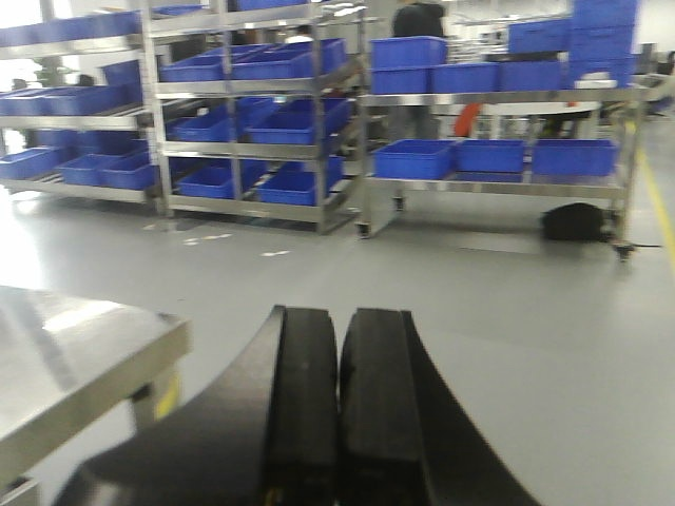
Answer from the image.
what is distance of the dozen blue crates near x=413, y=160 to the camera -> 2.924 meters.
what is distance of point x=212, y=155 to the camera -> 3.454 meters.
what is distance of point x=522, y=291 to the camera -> 2.260 meters.
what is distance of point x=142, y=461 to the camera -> 0.065 meters.
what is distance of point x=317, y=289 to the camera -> 2.379 meters.
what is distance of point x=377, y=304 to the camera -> 2.197 meters.
